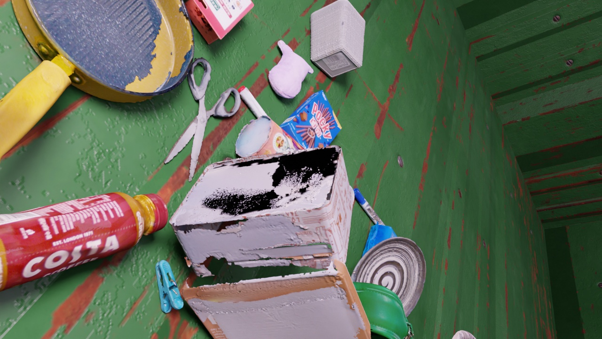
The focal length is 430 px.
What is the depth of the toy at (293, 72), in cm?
73.9
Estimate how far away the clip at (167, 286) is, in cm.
46.0
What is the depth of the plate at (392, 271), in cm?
78.5
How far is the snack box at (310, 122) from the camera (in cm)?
77.0
